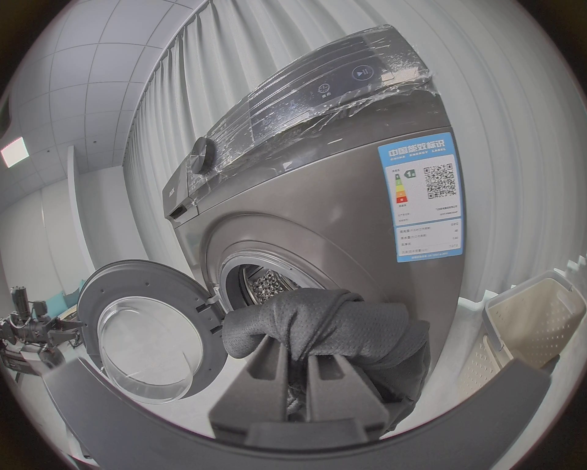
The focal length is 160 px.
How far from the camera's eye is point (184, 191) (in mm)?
277

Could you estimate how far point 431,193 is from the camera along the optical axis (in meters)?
0.107

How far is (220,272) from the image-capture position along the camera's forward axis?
32.9cm

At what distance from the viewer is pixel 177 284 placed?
326 mm

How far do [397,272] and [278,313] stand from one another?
139 millimetres

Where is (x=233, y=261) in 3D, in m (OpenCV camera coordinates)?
(-0.115, 0.051, 0.286)

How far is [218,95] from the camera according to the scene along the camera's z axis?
747mm

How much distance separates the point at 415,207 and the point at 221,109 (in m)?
1.140

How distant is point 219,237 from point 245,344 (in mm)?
253

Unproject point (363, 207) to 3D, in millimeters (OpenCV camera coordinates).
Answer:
(65, -26, 142)

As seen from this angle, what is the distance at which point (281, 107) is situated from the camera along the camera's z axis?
138mm

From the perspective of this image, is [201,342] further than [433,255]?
Yes

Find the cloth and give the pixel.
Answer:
(329, 325)

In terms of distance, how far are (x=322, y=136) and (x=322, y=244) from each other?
4.50 inches

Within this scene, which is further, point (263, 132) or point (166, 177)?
point (166, 177)

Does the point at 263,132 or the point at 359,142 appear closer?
the point at 359,142

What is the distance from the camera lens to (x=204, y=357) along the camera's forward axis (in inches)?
13.63

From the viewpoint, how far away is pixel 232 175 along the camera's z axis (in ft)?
0.666
